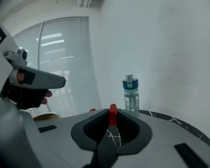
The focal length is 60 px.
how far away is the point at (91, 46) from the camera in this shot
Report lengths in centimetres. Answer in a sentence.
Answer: Seen from the camera, the point at (91, 46) lies at a depth of 110.9 cm.
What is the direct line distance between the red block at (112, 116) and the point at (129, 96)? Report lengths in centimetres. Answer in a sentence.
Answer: Between the red block at (112, 116) and the point at (129, 96), the distance is 16.9 cm.
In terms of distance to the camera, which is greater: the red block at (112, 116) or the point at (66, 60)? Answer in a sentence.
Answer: Of the red block at (112, 116) and the point at (66, 60), the more distant from the viewpoint is the point at (66, 60).
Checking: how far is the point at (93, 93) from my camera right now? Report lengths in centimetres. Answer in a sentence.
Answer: Looking through the camera, the point at (93, 93) is about 124.5 cm away.
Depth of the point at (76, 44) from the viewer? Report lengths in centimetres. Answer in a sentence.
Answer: From the lens, the point at (76, 44) is about 101.7 cm away.
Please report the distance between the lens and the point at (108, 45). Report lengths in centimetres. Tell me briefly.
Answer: The depth at the point at (108, 45) is 87.5 cm.
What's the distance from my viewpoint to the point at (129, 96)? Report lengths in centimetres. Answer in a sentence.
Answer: The point at (129, 96) has a depth from the camera of 24.6 cm.
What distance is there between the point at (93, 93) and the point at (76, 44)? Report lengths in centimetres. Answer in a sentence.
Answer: The 3D distance between the point at (93, 93) and the point at (76, 44) comes to 104.3 cm.
